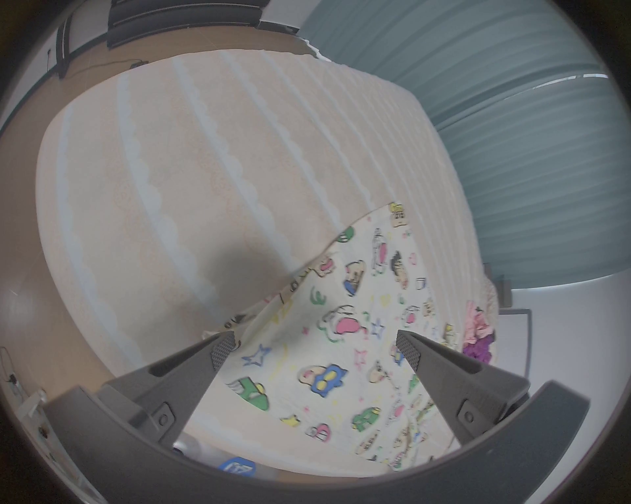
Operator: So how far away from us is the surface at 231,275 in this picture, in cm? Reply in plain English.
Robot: From the lens, the surface at 231,275 is about 13.0 cm away.
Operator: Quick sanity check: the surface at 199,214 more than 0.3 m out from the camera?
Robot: No
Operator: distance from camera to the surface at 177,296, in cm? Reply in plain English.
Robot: In this image, the depth of the surface at 177,296 is roughly 10.3 cm.
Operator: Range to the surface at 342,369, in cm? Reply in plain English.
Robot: Relative to the camera, the surface at 342,369 sits at a depth of 15.9 cm.
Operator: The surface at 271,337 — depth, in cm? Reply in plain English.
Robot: The surface at 271,337 is at a depth of 12.1 cm.
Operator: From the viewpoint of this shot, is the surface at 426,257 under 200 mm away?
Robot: No
